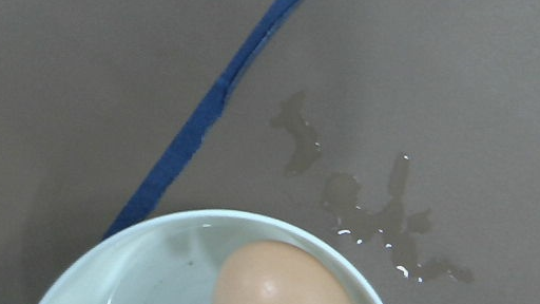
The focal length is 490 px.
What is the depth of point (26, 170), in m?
0.194
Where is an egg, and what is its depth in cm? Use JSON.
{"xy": [274, 291], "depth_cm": 14.4}
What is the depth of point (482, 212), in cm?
20.1
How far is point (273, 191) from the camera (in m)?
0.198
